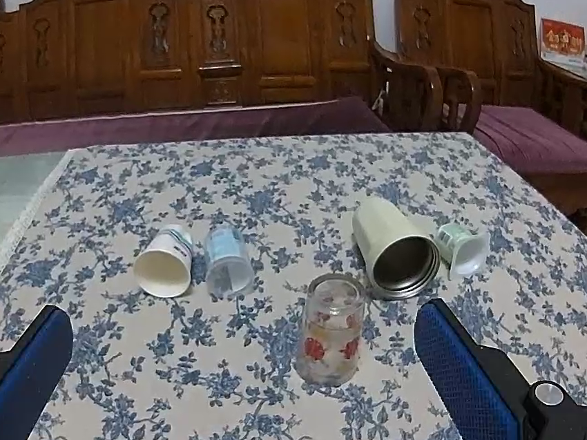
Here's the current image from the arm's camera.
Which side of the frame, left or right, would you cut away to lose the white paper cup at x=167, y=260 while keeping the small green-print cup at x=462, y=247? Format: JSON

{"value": "left"}

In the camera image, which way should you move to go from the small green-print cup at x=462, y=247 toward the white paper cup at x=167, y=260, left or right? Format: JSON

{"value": "left"}

